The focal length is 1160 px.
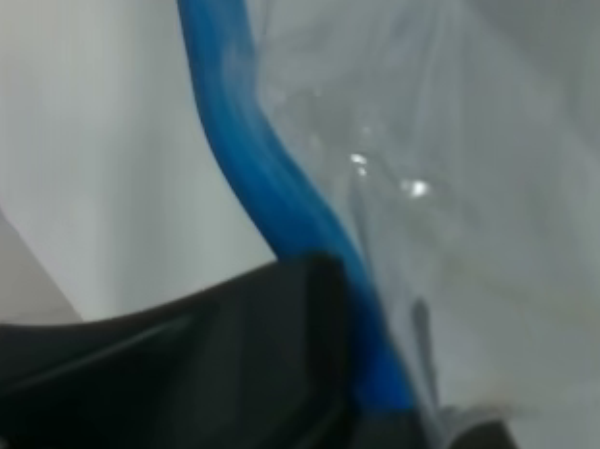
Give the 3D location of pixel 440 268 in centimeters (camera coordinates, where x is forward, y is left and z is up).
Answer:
(35.4, -4.3, -1.4)

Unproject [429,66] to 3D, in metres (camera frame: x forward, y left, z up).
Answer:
(0.361, -0.040, 0.050)

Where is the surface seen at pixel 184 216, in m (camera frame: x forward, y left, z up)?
(0.537, 0.053, 0.004)

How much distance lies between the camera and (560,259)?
32.4 centimetres

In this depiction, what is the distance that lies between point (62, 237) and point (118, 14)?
16.6cm

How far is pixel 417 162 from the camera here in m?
0.366

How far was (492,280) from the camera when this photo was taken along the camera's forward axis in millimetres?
346

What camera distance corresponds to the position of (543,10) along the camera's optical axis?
0.315 metres

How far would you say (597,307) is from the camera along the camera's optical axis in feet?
1.034

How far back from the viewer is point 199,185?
0.519 metres

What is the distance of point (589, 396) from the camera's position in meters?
0.323

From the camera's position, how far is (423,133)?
0.366 m

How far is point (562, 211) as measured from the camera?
1.051 feet

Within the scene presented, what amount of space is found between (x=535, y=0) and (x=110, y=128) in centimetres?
32.1

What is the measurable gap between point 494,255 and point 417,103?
2.23 inches
